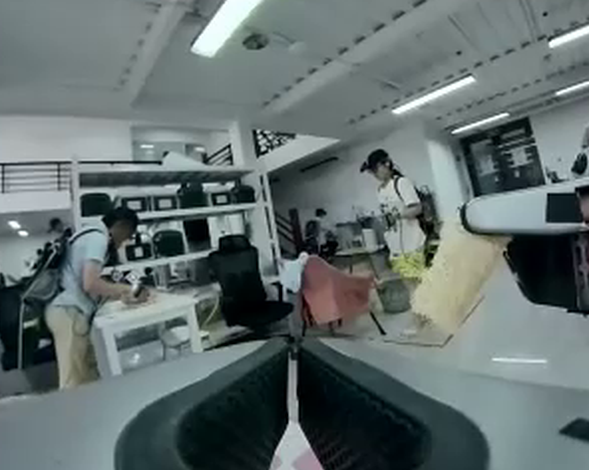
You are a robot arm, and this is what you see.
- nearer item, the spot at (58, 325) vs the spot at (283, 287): The spot at (58, 325).
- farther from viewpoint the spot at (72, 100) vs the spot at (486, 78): The spot at (486, 78).
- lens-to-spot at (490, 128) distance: 4.99 m.
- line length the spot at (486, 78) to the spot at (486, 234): 5.24 m.
